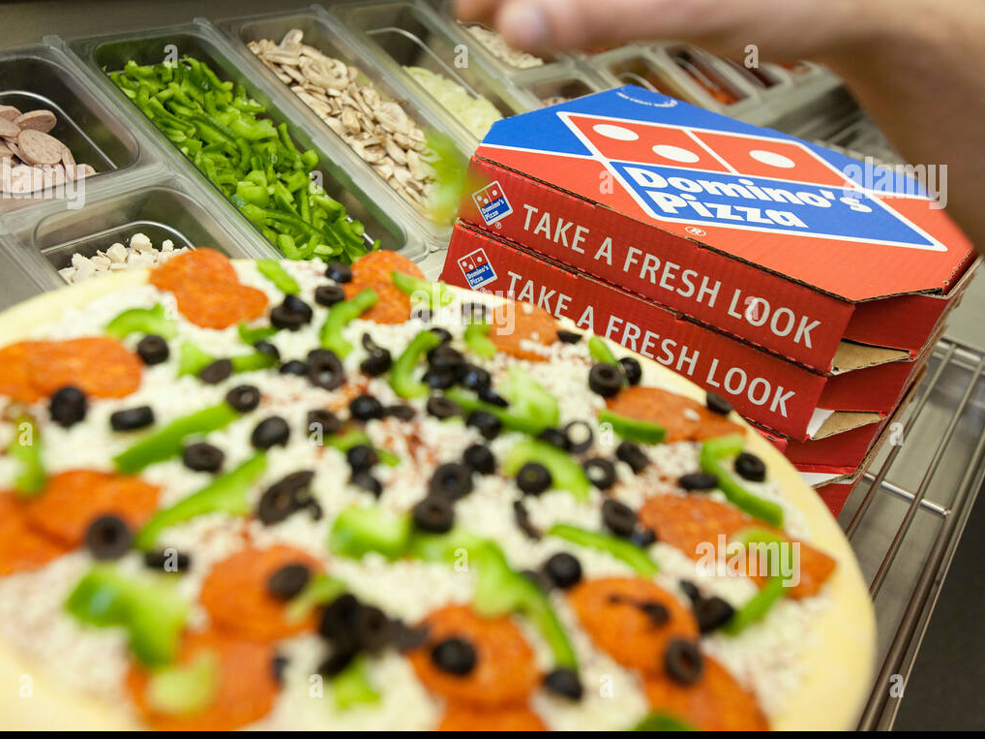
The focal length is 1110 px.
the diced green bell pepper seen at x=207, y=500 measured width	8mm
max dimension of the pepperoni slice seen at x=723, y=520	72mm
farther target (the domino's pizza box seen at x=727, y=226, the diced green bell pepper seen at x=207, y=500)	the domino's pizza box
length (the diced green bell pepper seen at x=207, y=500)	48mm
